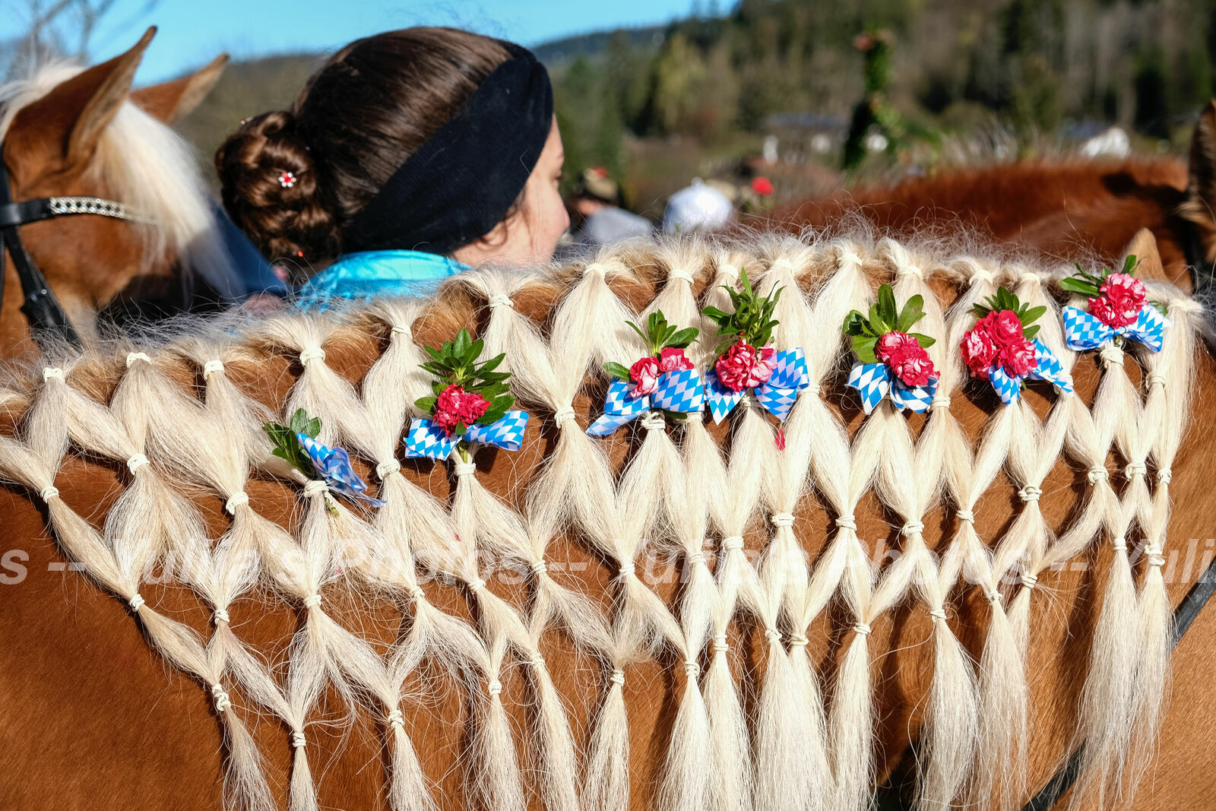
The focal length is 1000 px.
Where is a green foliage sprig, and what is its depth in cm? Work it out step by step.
Position in the image: (467, 377)
Endpoints: (423, 346), (510, 409)
Span in pixels = sqrt((510 - 423)^2 + (409 - 346)^2) = 107 px
Physical span ≈ 6.4 cm
Depth = focal length * physical span / span in pixels = 1000 * 6.4 / 107 = 59.8 cm
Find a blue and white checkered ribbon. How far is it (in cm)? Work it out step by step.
Position in the image: (474, 433)
Endpoints: (405, 443), (527, 426)
Span in pixels = sqrt((527 - 405)^2 + (443 - 426)^2) = 123 px
Physical span ≈ 7.4 cm
Depth = focal length * physical span / span in pixels = 1000 * 7.4 / 123 = 60.2 cm
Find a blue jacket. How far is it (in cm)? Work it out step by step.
Position in the image: (377, 276)
Endpoints: (299, 289), (467, 265)
Span in pixels = sqrt((467 - 299)^2 + (289 - 265)^2) = 170 px
Physical span ≈ 13.7 cm
Depth = focal length * physical span / span in pixels = 1000 * 13.7 / 170 = 80.6 cm
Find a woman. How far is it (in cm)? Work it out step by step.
Position in the image: (403, 166)
Endpoints: (228, 210), (556, 125)
Span in pixels = sqrt((556 - 228)^2 + (210 - 125)^2) = 339 px
Physical span ≈ 28.4 cm
Depth = focal length * physical span / span in pixels = 1000 * 28.4 / 339 = 83.8 cm
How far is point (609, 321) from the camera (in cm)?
62.7
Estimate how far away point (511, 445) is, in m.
0.605
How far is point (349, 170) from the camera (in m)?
0.834
